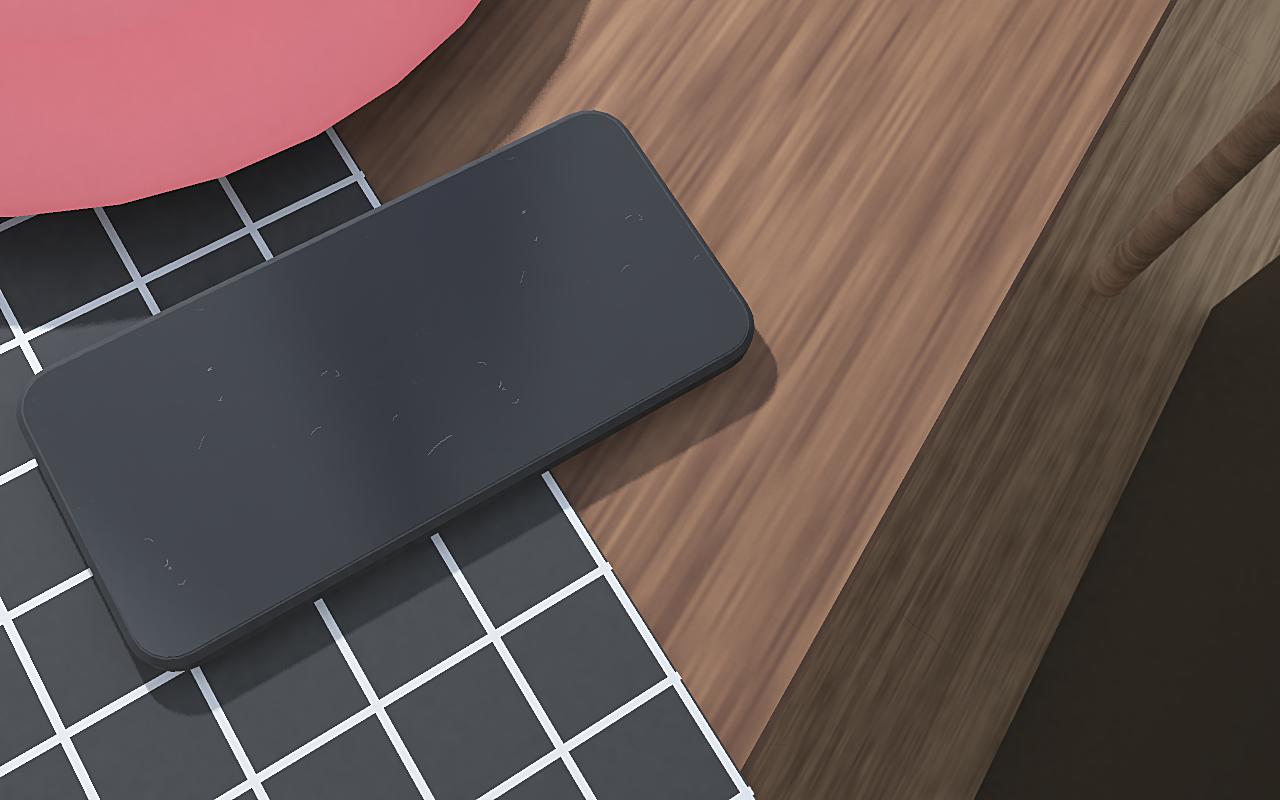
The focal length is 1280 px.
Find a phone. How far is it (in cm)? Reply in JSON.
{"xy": [377, 385], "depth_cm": 27.6}
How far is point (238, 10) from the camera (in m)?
0.30
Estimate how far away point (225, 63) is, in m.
0.29
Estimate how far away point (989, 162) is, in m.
0.32
